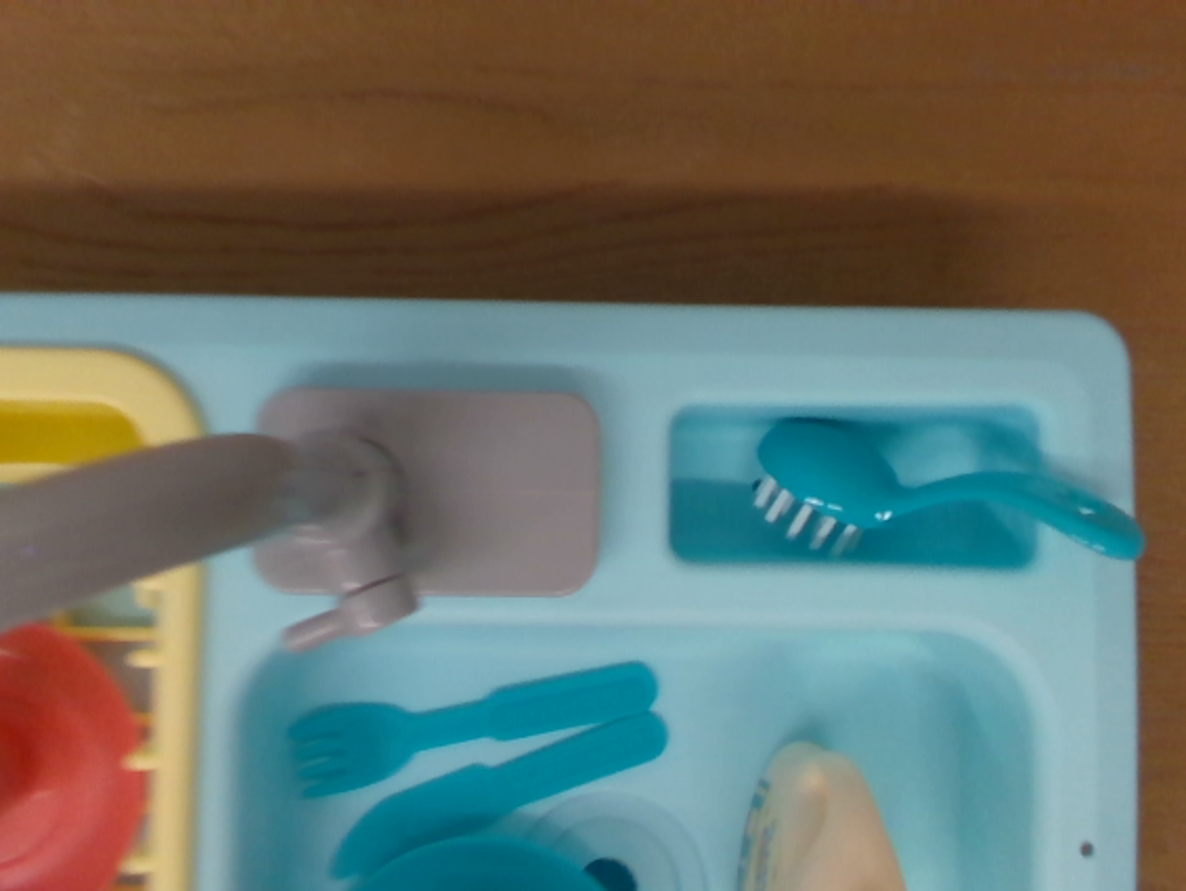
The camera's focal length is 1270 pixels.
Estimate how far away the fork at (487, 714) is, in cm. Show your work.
Physical span ≈ 10.7 cm
Endpoints: (296, 757), (654, 678)
Apparent span = √((654 - 296)² + (757 - 678)²) = 367 px
Distance = focal length · physical span / apparent span = 1270 · 10.7 / 367 = 37.0 cm
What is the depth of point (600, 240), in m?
0.416
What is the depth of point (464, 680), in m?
0.379
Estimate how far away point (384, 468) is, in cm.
27.8
